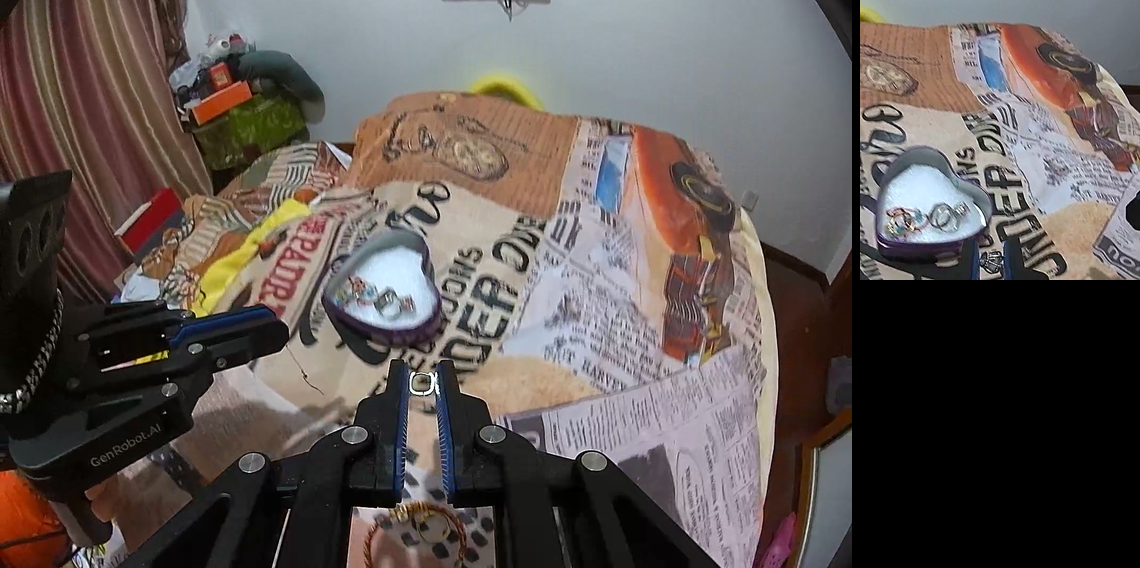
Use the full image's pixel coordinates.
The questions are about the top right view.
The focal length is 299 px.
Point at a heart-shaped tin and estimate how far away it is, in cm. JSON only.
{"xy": [920, 246], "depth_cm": 22.0}
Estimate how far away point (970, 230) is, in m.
0.243
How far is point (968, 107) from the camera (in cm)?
45.5
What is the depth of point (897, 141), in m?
0.342
